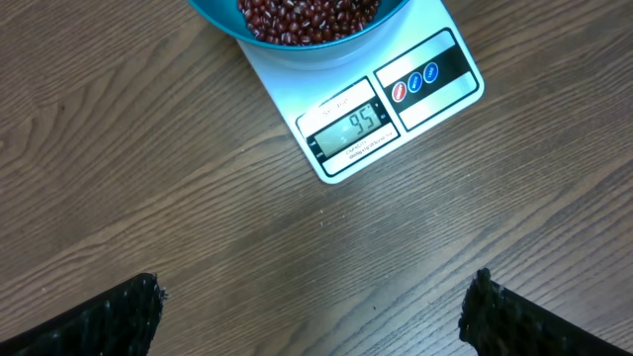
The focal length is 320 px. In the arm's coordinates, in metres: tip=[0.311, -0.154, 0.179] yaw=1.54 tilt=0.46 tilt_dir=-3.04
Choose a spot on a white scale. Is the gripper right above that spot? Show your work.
White scale: pixel (357, 105)
Going straight down, the gripper lands at: (331, 216)
Gap right in the image ≈ 0.020 m
Gap up in the image ≈ 0.092 m
Image right, in the arm's axes = (cos(yaw), sin(yaw)) = (cos(1.54), sin(1.54)) = (0.031, 1.000)
Image up, in the arm's axes = (-sin(yaw), cos(yaw)) = (-1.000, 0.031)
Move = gap right × image right + gap up × image up = 0.020 × (0.031, 1.000) + 0.092 × (-1.000, 0.031) = (-0.091, 0.023) m
Target = tip + move = (0.311, -0.154) + (-0.091, 0.023) = (0.220, -0.131) m
Distance to move = √((-0.091)² + 0.023²) = 0.094 m
Lined up (within 0.02 m)? 0.094 ≥ 0.02, so no
